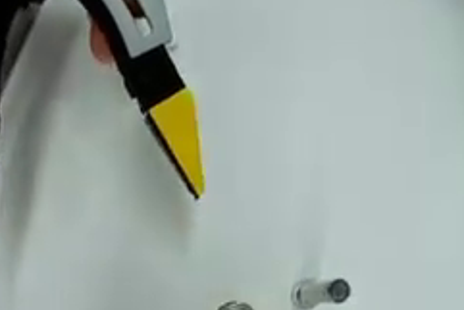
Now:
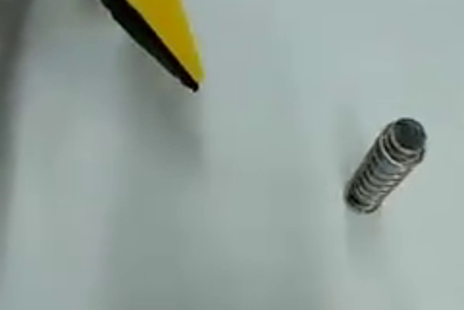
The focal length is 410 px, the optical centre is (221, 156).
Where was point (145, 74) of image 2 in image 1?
[155, 150]
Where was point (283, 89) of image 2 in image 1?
[258, 194]
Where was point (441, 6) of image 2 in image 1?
[414, 142]
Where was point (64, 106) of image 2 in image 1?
[85, 160]
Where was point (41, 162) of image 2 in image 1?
[60, 202]
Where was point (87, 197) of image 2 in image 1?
[92, 241]
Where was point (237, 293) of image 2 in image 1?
out of view
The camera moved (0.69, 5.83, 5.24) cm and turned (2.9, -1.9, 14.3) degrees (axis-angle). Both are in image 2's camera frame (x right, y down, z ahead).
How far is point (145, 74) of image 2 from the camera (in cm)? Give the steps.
In image 1: (155, 150)
Lens distortion: small
With the camera's turn undone = (155, 150) rotated by (-2.9, 1.9, -14.3) degrees = (172, 185)
Parallax in y = 185 - 74 = 111 px
Pixels from centre = 185 - 156 = 29 px
Depth = (focal length * move down - pixels from centre * move ahead) / parallax = (410 * 5.83 - 29 * 5.24) / 111 = (2390.3 - 151.96) / 111 = 2238.34 / 111 = 20.2 cm
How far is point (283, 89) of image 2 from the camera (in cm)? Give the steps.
In image 1: (258, 194)
Lens distortion: small
With the camera's turn undone = (258, 194) rotated by (-2.9, 1.9, -14.3) degrees = (283, 203)
Parallax in y = 203 - 89 = 114 px
Pixels from centre = 203 - 156 = 47 px
Depth = (focal length * move down - pixels from centre * move ahead) / parallax = (410 * 5.83 - 47 * 5.24) / 114 = (2390.3 - 246.28) / 114 = 2144.02 / 114 = 18.8 cm
